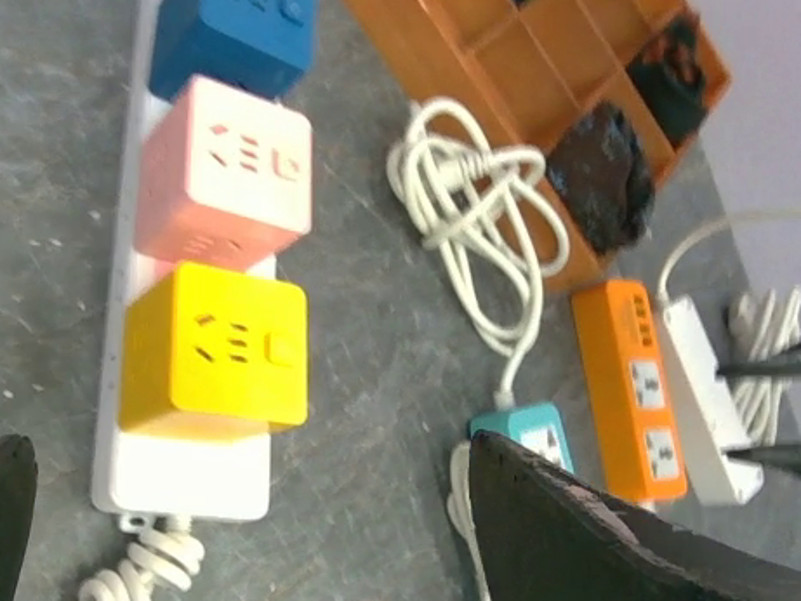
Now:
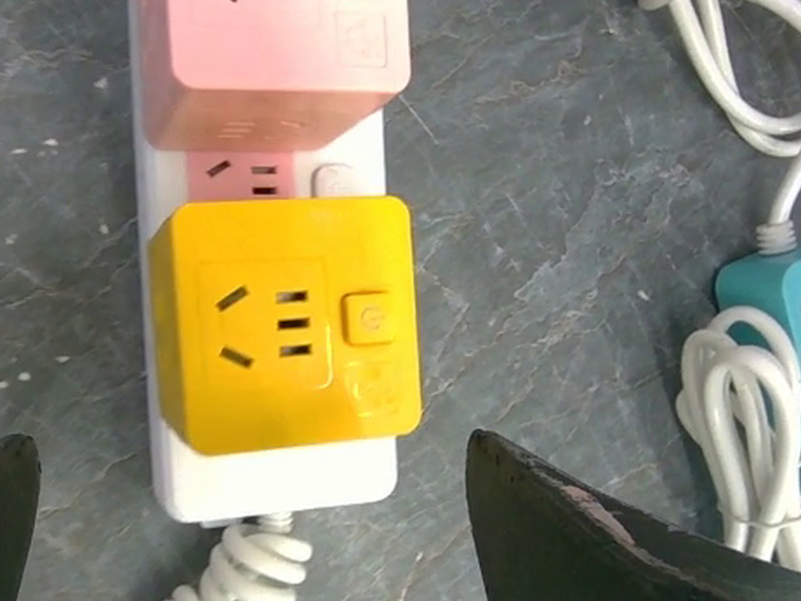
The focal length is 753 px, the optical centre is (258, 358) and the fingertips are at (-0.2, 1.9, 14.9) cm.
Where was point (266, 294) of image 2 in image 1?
[224, 322]
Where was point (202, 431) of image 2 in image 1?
[180, 396]
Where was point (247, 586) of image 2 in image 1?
[163, 565]
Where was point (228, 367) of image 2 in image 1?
[199, 358]
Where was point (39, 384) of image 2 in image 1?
[17, 402]
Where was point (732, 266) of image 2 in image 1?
[479, 418]
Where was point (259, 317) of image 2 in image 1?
[219, 334]
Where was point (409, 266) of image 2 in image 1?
[303, 327]
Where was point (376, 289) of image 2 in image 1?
[286, 333]
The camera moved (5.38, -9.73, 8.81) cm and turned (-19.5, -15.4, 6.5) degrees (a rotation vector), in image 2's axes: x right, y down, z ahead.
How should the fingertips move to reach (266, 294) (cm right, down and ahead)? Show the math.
Match in image 1: (224, 322)
Lens distortion: small
With the camera's turn undone = (224, 322) rotated by (19.5, 15.4, -6.5) degrees = (416, 37)
Shift in y = 37 - 294 = -257 px
Pixels from centre = 37 - 358 = -321 px
Depth = (focal length · move down - pixels from centre · move ahead) / shift = (753 · (-9.73) - (-321) · 8.81) / (-257) = (-7326.69 - (-2828.01)) / (-257) = -4498.68 / (-257) = 17.5 cm
Right of the camera = (x - centre x) · depth / focal length = (266 - 258) · 17.5 / 753 = 0.2 cm
Down from the camera = (y - centre y) · depth / focal length = (294 - 358) · 17.5 / 753 = -1.5 cm
From the fingertips = (right, down, depth) - fingertips = (0.2, -1.5, 17.5) - (-0.2, 1.9, 14.9) = (0.4, -3.4, 2.6) cm
If I closed now, would that point be between the fingertips? no
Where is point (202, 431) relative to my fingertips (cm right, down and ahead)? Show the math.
Match in image 1: (180, 396)
Lens distortion: small
With the camera's turn undone = (180, 396) rotated by (19.5, 15.4, -6.5) degrees = (376, 129)
Shift in y = 129 - 431 = -302 px
Pixels from centre = 129 - 358 = -229 px
Depth = (focal length · move down - pixels from centre · move ahead) / shift = (753 · (-9.73) - (-229) · 8.81) / (-302) = (-7326.69 - (-2017.49)) / (-302) = -5309.2 / (-302) = 17.6 cm
Right of the camera = (x - centre x) · depth / focal length = (202 - 258) · 17.6 / 753 = -1.3 cm
Down from the camera = (y - centre y) · depth / focal length = (431 - 358) · 17.6 / 753 = 1.7 cm
From the fingertips = (right, down, depth) - fingertips = (-1.3, 1.7, 17.6) - (-0.2, 1.9, 14.9) = (-1.1, -0.2, 2.7) cm
If I closed now, would that point be between the fingertips? no
